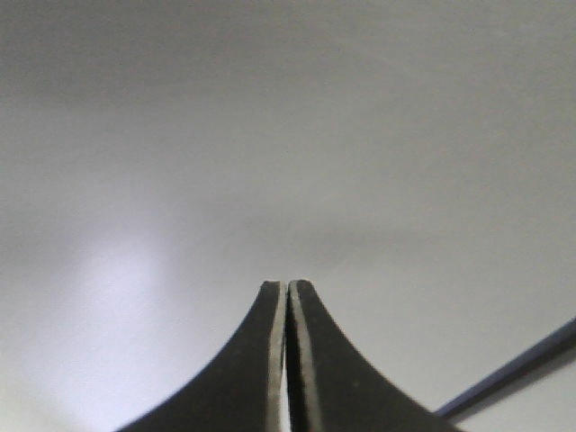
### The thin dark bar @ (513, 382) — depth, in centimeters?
19.6 centimeters

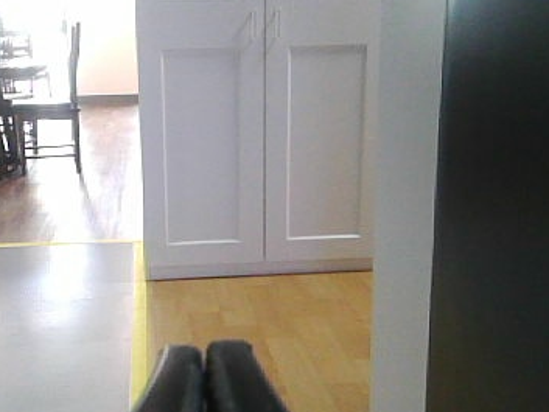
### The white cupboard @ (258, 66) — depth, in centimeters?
254.3 centimeters

